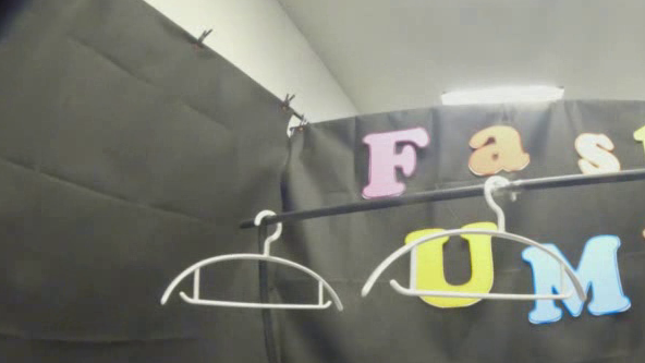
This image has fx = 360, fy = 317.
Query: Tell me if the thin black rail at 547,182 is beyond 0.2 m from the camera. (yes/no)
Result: Yes.
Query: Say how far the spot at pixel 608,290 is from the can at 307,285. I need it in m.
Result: Can't see any can.
